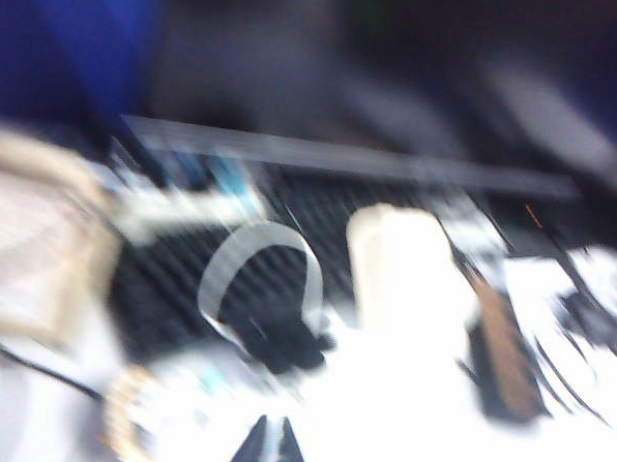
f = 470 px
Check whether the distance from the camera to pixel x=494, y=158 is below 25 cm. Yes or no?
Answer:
No.
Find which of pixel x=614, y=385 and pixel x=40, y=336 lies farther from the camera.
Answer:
Looks like pixel x=614, y=385.
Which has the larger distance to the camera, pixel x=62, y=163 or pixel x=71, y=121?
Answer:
The farther one is pixel x=71, y=121.
